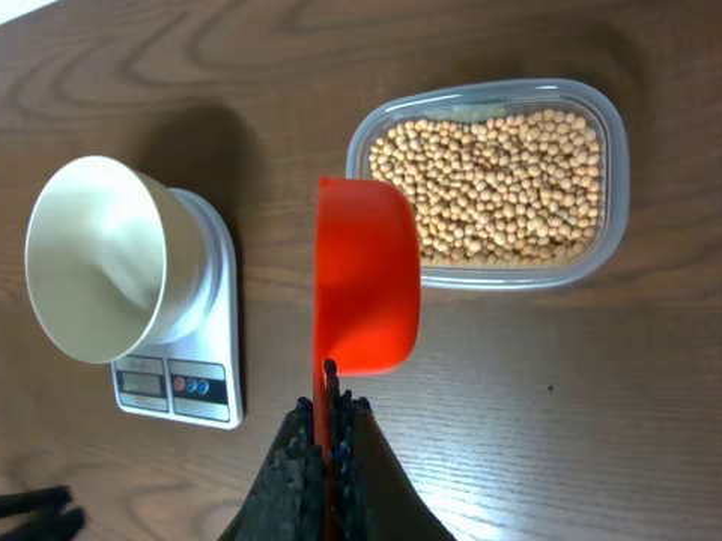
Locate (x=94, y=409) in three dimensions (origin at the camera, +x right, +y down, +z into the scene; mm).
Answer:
(-298, 156, 517)

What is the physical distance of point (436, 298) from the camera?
37.8 cm

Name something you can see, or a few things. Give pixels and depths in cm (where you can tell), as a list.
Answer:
- bowl (101, 256): 44.7 cm
- red scoop (367, 278)
- clear tub (488, 185)

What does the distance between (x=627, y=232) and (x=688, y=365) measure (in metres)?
0.09

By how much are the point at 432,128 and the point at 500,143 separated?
43 millimetres

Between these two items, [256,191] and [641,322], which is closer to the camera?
[641,322]

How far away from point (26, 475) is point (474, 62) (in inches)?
26.53

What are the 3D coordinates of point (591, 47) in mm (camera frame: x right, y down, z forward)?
(153, -149, 339)

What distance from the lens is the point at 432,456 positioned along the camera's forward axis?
15.03 inches

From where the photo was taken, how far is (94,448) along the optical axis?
51.9 cm

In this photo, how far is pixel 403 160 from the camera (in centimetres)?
32.5

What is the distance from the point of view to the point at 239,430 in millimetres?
446

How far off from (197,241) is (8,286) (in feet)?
1.16

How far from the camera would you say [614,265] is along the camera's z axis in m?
0.34

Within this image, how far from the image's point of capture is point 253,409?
17.32 inches

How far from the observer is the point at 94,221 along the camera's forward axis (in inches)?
17.01

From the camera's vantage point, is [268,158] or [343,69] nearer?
[343,69]
